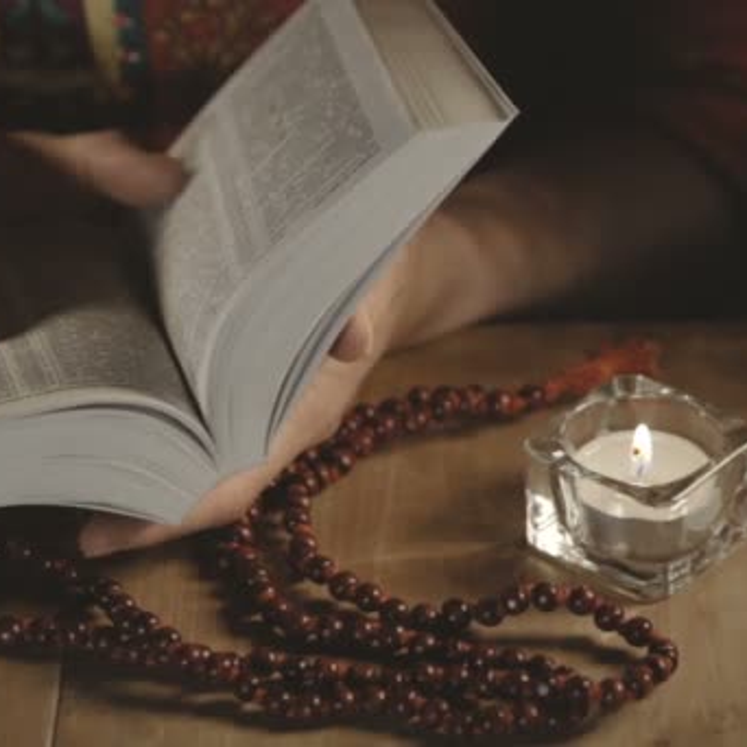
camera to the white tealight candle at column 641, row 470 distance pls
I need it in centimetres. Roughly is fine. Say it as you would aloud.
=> fifty-six centimetres
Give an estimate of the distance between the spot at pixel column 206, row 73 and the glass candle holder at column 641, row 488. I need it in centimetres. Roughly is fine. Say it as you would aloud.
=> twenty-seven centimetres
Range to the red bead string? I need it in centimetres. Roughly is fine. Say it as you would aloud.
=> fifty-five centimetres
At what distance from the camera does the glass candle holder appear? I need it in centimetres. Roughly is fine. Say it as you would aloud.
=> fifty-four centimetres
